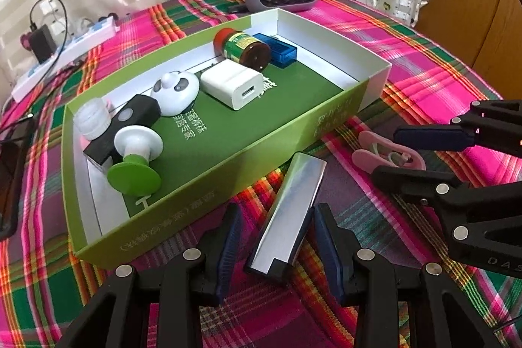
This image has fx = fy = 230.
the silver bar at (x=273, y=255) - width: 0.021 metres
